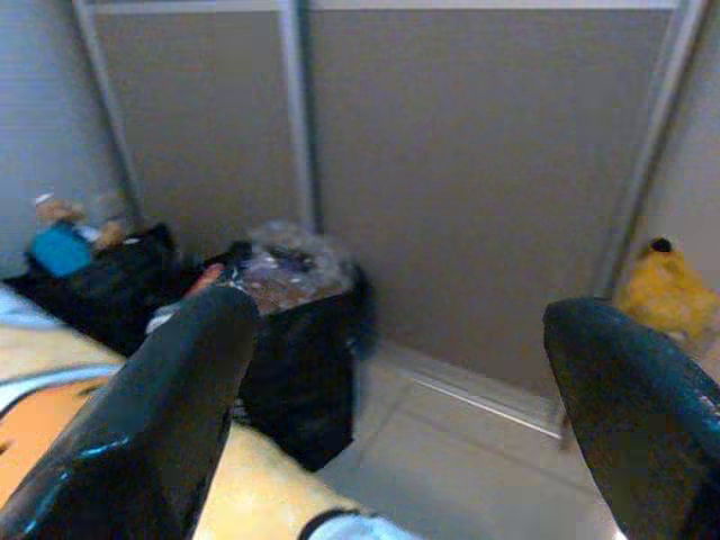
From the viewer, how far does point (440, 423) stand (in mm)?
970

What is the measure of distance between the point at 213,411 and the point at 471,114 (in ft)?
2.521

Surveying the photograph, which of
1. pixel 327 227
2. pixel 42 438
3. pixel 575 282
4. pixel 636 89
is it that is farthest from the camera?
pixel 327 227

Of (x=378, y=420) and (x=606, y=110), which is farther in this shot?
(x=378, y=420)

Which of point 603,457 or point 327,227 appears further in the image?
point 327,227

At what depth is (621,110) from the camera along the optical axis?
659 mm

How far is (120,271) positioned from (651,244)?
1.209 metres

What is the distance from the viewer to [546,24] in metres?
0.648

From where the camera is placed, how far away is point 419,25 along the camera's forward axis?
73.3 centimetres

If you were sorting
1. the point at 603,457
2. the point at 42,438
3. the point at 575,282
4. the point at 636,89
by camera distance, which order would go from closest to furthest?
the point at 603,457
the point at 42,438
the point at 636,89
the point at 575,282

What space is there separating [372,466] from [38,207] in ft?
3.050

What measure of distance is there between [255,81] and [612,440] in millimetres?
952

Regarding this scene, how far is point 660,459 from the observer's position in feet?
0.211

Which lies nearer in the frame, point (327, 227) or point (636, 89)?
point (636, 89)

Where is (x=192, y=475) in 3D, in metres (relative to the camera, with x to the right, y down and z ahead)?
(-0.027, 0.032, 0.071)

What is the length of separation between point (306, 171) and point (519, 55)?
0.459m

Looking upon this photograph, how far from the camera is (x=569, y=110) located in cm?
68.9

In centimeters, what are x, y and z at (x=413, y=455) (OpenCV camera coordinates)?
(9.8, 37.2, 91.7)

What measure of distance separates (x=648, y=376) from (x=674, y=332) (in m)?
1.082

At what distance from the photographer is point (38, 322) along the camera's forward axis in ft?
1.371

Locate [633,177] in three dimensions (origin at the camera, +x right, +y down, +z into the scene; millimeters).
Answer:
(411, -141, 696)

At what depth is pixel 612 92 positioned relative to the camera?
653mm

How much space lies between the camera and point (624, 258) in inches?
29.81
